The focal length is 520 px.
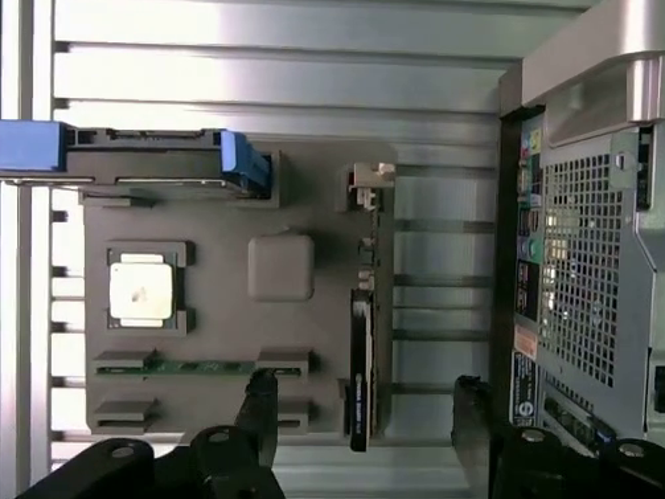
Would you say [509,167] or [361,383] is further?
[509,167]

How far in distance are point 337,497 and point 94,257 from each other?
9.81 inches

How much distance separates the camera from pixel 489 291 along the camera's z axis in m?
0.382

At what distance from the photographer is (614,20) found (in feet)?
0.703

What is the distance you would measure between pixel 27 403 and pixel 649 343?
15.93 inches

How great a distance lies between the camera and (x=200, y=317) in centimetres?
37.6

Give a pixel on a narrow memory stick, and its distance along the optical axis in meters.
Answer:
[200,365], 0.367 meters

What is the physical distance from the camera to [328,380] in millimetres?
380

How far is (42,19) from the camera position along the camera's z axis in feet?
1.207

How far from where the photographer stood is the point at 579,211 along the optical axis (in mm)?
273

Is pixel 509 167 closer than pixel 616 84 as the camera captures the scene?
No

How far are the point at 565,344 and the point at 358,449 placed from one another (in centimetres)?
13.2

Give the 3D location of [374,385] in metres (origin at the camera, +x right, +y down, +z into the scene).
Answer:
(0.025, 0.079, 0.304)

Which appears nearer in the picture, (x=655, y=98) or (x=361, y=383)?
(x=655, y=98)

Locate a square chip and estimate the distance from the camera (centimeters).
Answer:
[143, 290], 35.9 centimeters

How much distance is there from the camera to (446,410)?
38.9 centimetres

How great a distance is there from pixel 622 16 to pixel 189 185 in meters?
0.198

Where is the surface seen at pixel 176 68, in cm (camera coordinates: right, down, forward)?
(-11.2, -13.0, 37.0)

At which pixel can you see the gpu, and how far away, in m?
(364,344), 0.299 m

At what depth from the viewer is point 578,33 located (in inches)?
9.61
